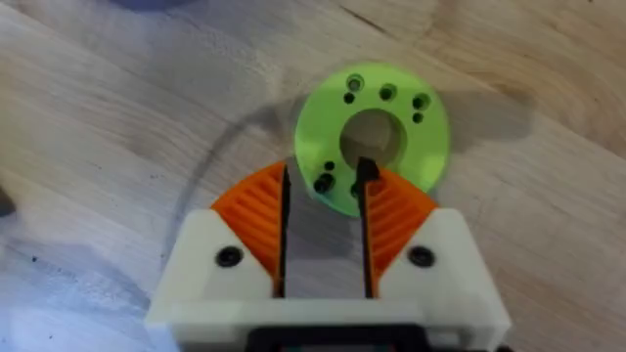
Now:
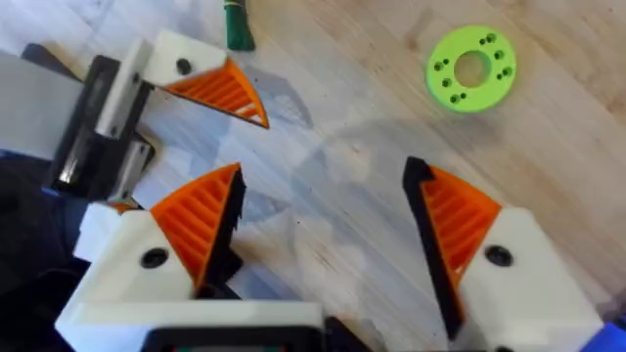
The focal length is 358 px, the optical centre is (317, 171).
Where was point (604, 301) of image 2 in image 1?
out of view
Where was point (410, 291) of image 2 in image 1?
out of view
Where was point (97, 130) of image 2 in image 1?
out of view
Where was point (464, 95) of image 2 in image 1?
hidden
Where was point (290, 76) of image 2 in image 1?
[78, 233]
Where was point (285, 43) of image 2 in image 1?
[53, 177]
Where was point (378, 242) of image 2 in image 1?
out of view
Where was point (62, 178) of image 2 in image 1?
out of view
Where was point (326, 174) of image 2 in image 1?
out of view
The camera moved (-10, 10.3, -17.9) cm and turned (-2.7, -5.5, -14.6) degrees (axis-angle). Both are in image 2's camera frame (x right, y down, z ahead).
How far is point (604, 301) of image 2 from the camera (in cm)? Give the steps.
Same point in image 1: out of view, so can't triangulate
Estimated depth ≈ 39.8 cm
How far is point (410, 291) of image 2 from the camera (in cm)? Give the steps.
Same point in image 1: out of view, so can't triangulate
Estimated depth ≈ 42.3 cm
